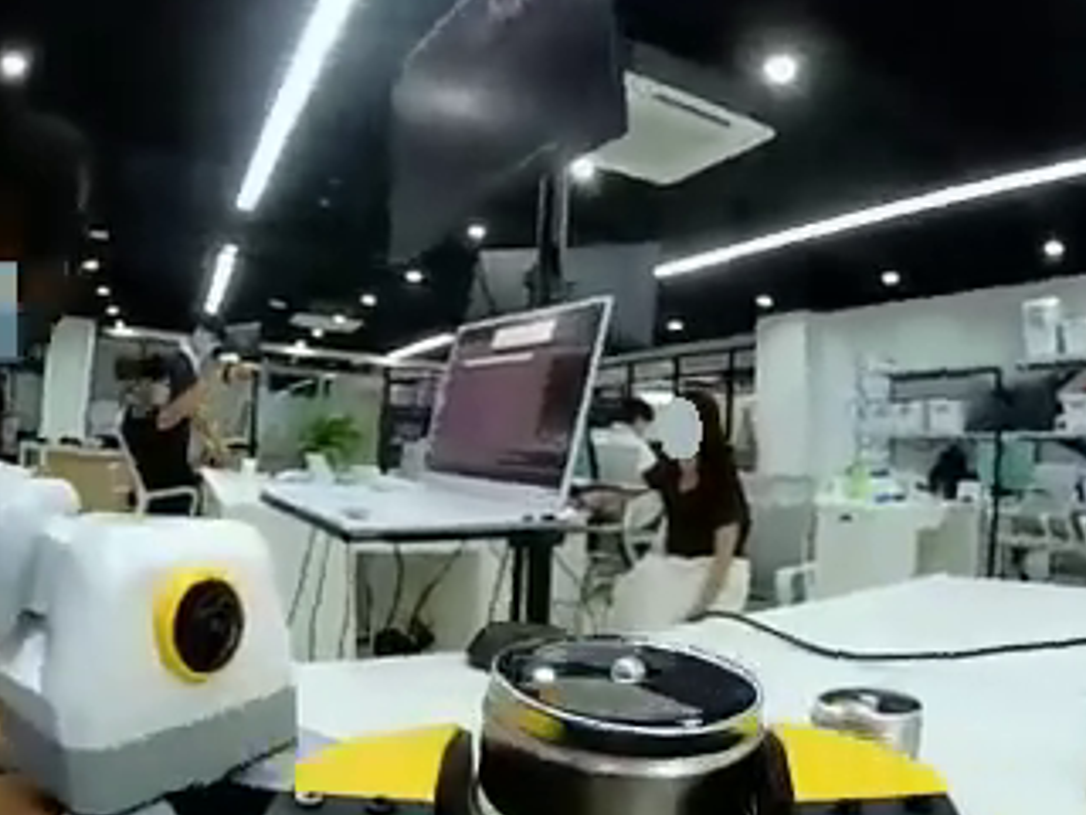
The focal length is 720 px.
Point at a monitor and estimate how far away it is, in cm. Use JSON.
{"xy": [510, 402], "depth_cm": 86.7}
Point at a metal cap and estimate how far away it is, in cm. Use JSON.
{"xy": [615, 748], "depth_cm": 9.0}
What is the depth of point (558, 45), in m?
0.70
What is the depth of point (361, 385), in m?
5.33
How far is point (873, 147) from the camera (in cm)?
380.8
